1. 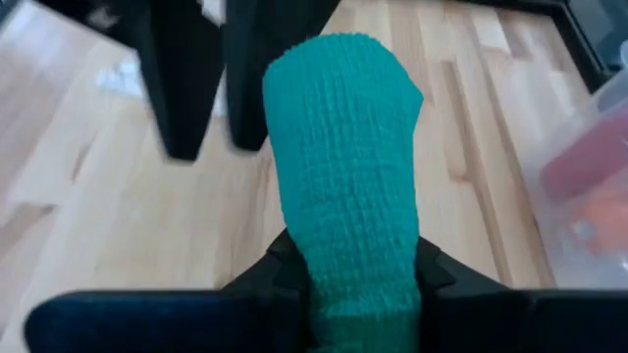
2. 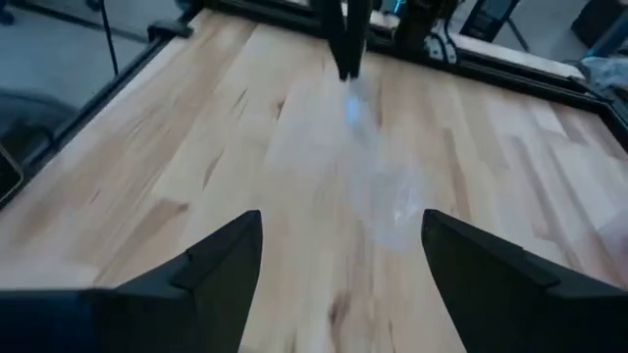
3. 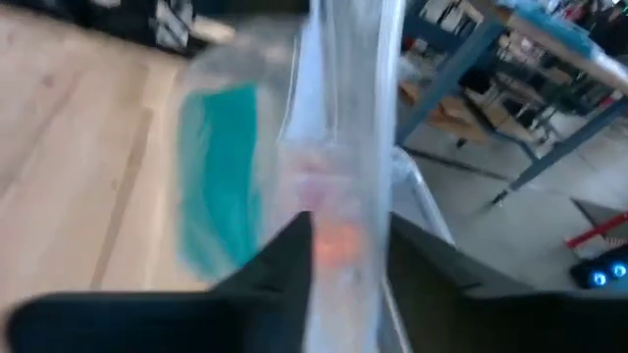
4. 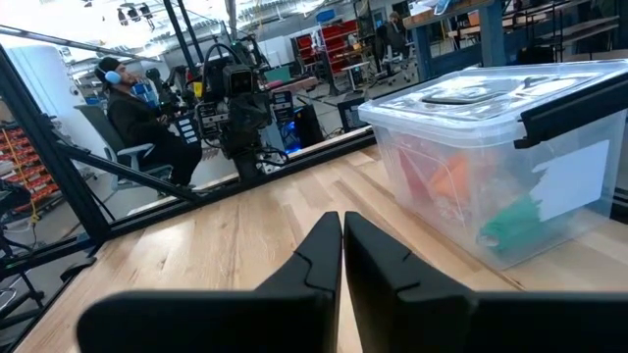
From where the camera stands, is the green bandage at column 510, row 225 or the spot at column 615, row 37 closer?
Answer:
The green bandage at column 510, row 225.
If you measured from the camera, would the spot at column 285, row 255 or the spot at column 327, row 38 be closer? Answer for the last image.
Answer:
The spot at column 285, row 255.
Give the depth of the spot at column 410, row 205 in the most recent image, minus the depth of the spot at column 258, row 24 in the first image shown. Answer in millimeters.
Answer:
332 mm.
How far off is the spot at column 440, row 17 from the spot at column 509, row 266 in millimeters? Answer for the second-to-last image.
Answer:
1557 mm.
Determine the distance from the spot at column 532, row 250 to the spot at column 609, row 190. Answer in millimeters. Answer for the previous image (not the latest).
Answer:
2152 mm.
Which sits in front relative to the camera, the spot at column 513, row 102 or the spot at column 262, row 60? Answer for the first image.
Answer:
The spot at column 262, row 60.
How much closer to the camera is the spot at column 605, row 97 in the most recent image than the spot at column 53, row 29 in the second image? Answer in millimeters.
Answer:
1367 mm.
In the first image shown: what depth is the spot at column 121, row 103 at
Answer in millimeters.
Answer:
317 mm.
